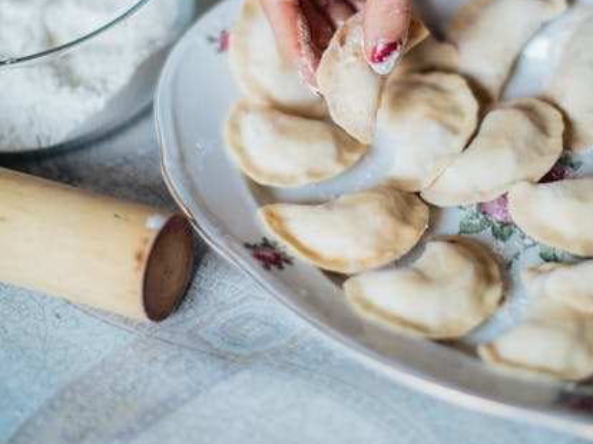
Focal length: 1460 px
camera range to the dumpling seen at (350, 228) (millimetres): 763
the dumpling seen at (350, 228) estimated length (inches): 3.2
